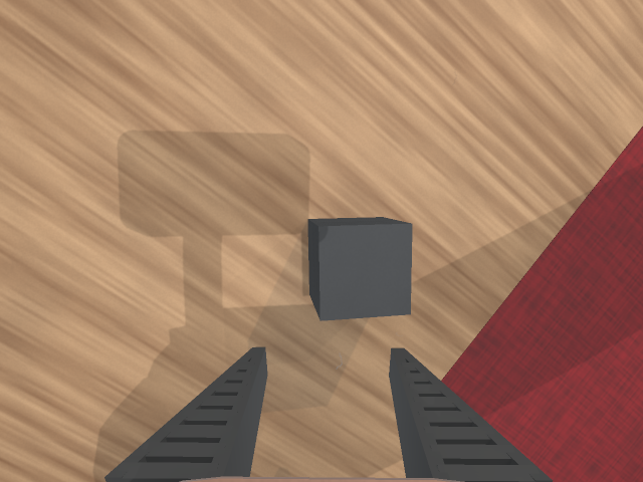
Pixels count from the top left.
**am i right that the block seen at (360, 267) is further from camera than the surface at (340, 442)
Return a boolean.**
False

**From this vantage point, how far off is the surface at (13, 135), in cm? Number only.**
13.4

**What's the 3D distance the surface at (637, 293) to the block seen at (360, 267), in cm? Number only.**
16.3

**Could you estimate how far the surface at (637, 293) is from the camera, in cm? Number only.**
18.4

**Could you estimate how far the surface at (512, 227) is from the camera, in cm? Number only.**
16.9

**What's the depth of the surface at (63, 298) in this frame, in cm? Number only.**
14.4

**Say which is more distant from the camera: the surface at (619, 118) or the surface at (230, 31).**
surface at (619, 118)

